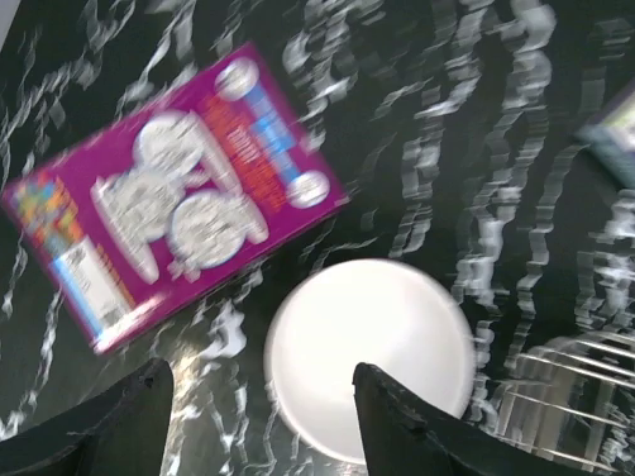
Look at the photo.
**Lateral shift needed to align the end effector with the dish rack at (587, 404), in meters?**
0.228 m to the right, more or less.

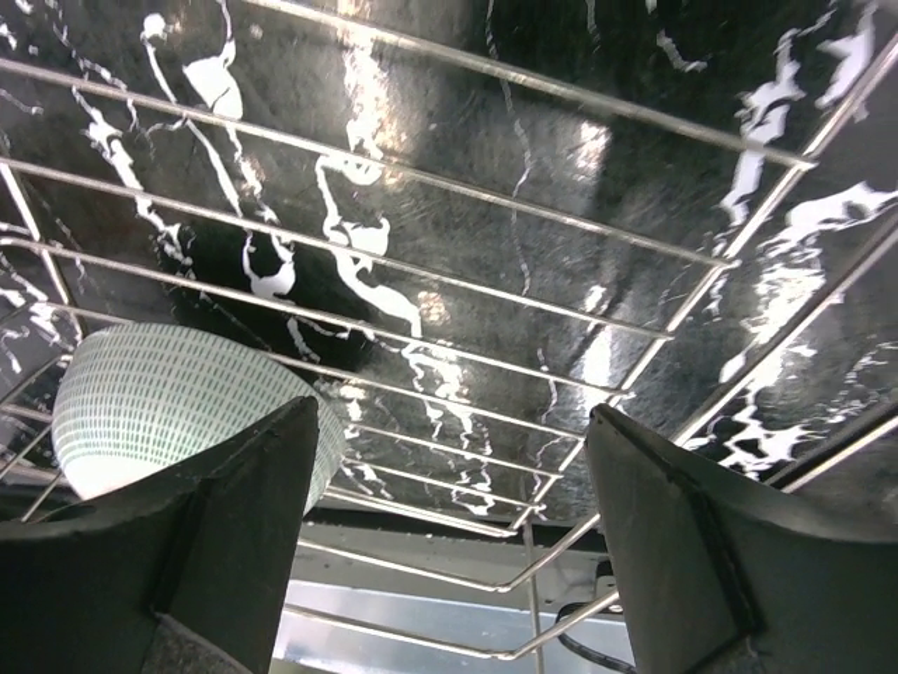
**Lateral shift needed to align the end effector with the patterned bowl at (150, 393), in meters?**
0.101 m to the left, more or less.

